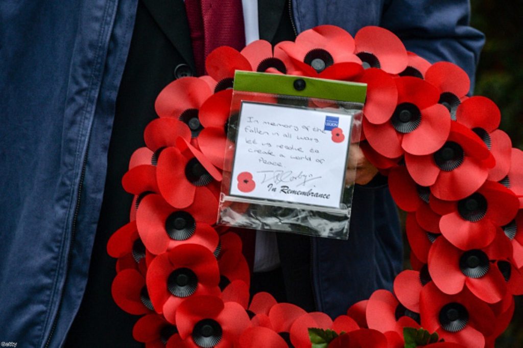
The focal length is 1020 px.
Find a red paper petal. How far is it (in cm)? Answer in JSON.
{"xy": [174, 178], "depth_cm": 104.2}
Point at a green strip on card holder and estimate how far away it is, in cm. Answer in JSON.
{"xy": [308, 90], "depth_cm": 102.4}
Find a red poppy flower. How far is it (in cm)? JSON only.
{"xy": [453, 165], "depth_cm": 105.6}
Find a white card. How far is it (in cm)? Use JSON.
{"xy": [290, 155], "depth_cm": 101.8}
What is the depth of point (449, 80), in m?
1.078
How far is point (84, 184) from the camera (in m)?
1.111
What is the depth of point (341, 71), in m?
1.045
